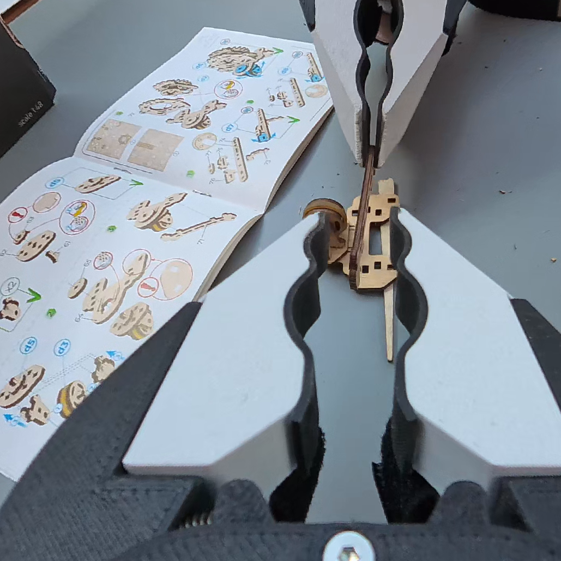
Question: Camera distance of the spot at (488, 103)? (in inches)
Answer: From the lens, the spot at (488, 103) is about 9.8 in away.

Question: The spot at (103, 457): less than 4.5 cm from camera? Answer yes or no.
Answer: no

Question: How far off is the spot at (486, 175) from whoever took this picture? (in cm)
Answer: The estimated depth of the spot at (486, 175) from the camera is 22.2 cm.

